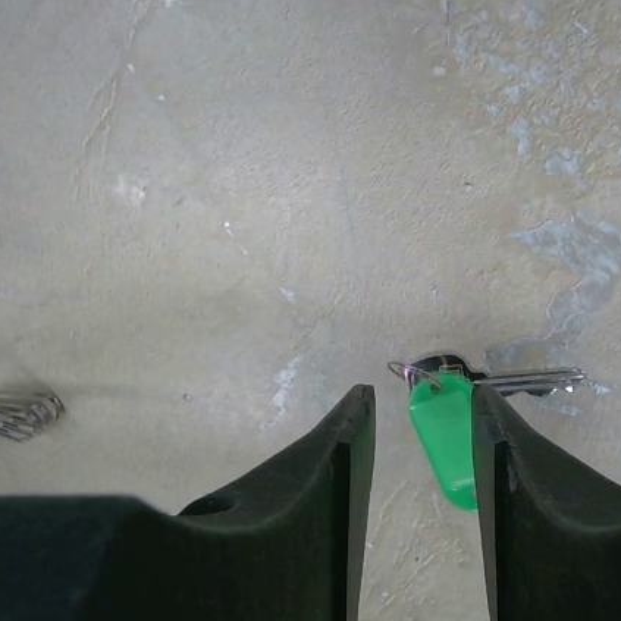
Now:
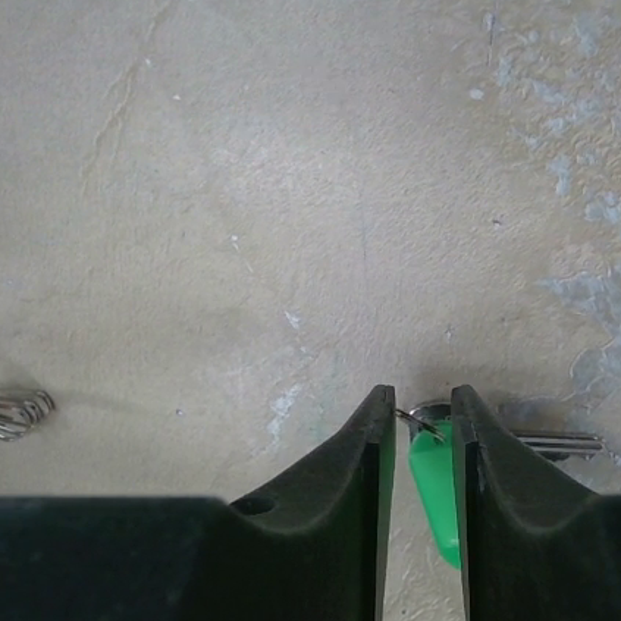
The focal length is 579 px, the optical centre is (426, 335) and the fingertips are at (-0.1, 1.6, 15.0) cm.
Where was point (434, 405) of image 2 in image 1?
[428, 358]
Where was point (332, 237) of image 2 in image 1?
[319, 213]
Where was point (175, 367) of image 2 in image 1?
[179, 354]
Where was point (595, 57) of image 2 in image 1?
[540, 29]
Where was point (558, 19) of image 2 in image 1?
out of view
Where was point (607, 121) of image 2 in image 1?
[556, 84]
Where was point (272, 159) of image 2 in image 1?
[257, 147]
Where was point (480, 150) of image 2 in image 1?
[447, 121]
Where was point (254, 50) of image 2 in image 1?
[232, 48]
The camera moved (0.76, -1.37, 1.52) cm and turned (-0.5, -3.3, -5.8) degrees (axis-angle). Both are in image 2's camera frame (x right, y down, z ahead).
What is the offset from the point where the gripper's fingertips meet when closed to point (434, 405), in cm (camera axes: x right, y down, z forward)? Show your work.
In image 1: (428, 358)
Lens distortion: small
With the camera's turn undone = (428, 358) rotated by (0.5, 3.3, 5.8) degrees = (459, 355)
Shift in y = 355 − 405 = -50 px
Pixels from centre = 355 − 335 = 20 px
Depth = (focal length × move down − pixels from centre × move ahead) ÷ shift = (579 × (-1.37) − 20 × 1.52) ÷ (-50) = (-793.23 − 30.4) ÷ (-50) = -823.63 ÷ (-50) = 16.5 cm
Right of the camera = (x − centre x) × depth ÷ focal length = (434 − 426) × 16.5 ÷ 579 = 0.2 cm
Down from the camera = (y − centre y) × depth ÷ focal length = (405 − 335) × 16.5 ÷ 579 = 2.0 cm
From the fingertips = (right, down, depth) − fingertips = (0.2, 2.0, 16.5) − (-0.1, 1.6, 15.0) = (0.3, 0.4, 1.5) cm
Between the fingers? maybe
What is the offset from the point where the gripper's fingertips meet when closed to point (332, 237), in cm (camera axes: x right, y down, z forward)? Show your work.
In image 1: (319, 213)
Lens distortion: small
With the camera's turn undone = (319, 213) rotated by (0.5, 3.3, 5.8) degrees = (366, 200)
Shift in y = 200 − 237 = -37 px
Pixels from centre = 200 − 335 = -135 px
Depth = (focal length × move down − pixels from centre × move ahead) ÷ shift = (579 × (-1.37) − (-135) × 1.52) ÷ (-37) = (-793.23 − (-205.2)) ÷ (-37) = -588.03 ÷ (-37) = 15.9 cm
Right of the camera = (x − centre x) × depth ÷ focal length = (332 − 426) × 15.9 ÷ 579 = -2.6 cm
Down from the camera = (y − centre y) × depth ÷ focal length = (237 − 335) × 15.9 ÷ 579 = -2.7 cm
From the fingertips = (right, down, depth) − fingertips = (-2.6, -2.7, 15.9) − (-0.1, 1.6, 15.0) = (-2.5, -4.3, 0.9) cm
Between the fingers? no
